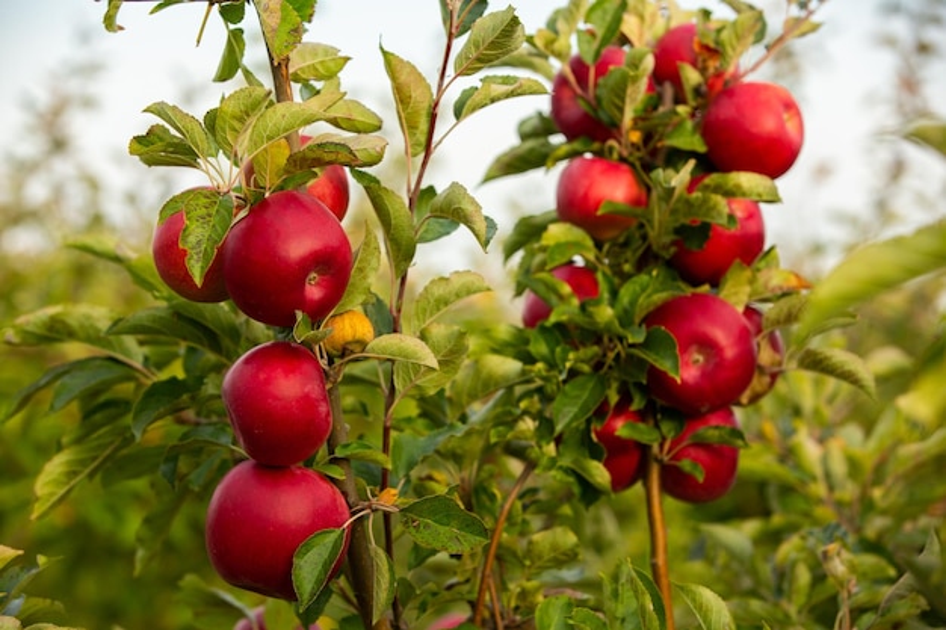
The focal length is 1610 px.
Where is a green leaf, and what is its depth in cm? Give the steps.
Location: (410, 101)
Edge pixels: (396, 55), (422, 151)
Size in pixels = √((422 - 396)² + (151 - 55)²) = 99 px
True size ≈ 6.0 cm
Depth = focal length · true size / size in pixels = 1610 · 6.0 / 99 = 97.6 cm
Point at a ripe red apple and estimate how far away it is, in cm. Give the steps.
Location: (268, 523)
Edge pixels: (218, 573), (318, 473)
Size in pixels = √((318 - 218)² + (573 - 473)²) = 141 px
True size ≈ 7.9 cm
Depth = focal length · true size / size in pixels = 1610 · 7.9 / 141 = 90.2 cm
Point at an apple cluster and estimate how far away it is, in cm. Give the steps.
Location: (689, 259)
Edge pixels: (662, 37), (689, 499)
Size in pixels = √((689 - 662)² + (499 - 37)²) = 463 px
True size ≈ 32.0 cm
Depth = focal length · true size / size in pixels = 1610 · 32.0 / 463 = 111.3 cm
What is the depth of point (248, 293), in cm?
89.4
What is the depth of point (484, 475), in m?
1.091
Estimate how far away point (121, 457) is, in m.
1.122
